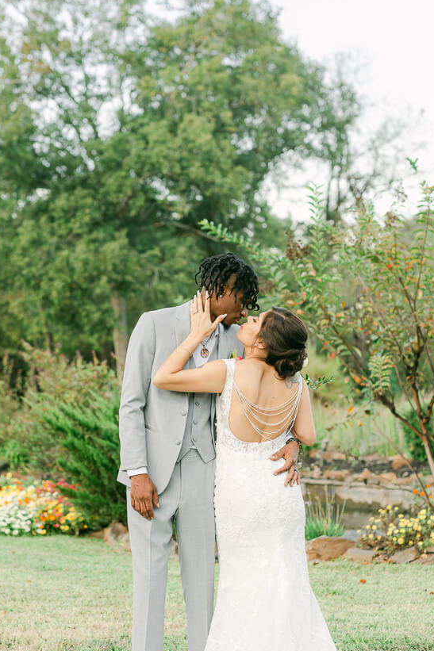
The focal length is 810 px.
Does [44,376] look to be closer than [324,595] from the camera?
No

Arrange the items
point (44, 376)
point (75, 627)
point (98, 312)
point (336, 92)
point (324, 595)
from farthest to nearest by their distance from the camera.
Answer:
point (336, 92) → point (98, 312) → point (44, 376) → point (324, 595) → point (75, 627)

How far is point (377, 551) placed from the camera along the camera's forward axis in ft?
23.2

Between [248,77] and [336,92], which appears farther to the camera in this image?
[336,92]

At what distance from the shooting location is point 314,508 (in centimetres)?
952

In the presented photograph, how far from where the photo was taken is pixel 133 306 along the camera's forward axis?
24.2 m

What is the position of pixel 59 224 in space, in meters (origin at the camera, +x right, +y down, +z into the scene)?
(-4.07, -2.61, 20.94)

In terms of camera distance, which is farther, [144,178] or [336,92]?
[336,92]

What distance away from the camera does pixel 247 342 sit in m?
3.25

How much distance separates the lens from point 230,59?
79.6 ft

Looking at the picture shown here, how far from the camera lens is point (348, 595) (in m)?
5.65

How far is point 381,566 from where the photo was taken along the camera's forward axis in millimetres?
6695

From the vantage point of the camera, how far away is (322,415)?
14.3 meters

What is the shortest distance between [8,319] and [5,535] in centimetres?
1738

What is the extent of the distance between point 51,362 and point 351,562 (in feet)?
20.2

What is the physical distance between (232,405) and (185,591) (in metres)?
0.81

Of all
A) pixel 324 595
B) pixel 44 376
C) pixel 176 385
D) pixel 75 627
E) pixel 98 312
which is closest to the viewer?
pixel 176 385

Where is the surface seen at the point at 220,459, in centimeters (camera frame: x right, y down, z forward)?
(1, 54, 324)

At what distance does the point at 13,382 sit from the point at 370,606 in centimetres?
2236

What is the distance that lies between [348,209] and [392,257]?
0.90 meters

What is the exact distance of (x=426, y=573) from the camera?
633 centimetres

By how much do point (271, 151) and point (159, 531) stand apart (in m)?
22.7

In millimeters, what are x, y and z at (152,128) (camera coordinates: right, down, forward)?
(-1629, -4981, 20623)
